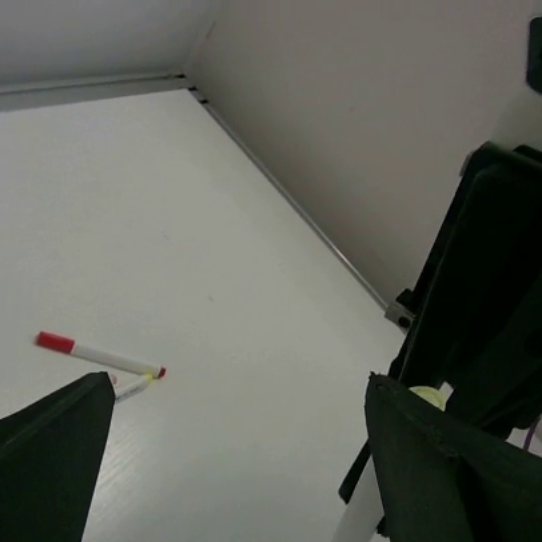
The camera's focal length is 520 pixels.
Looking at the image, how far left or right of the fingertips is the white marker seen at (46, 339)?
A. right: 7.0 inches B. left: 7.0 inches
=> B. left: 7.0 inches
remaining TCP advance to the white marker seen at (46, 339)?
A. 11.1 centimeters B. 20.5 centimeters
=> B. 20.5 centimeters
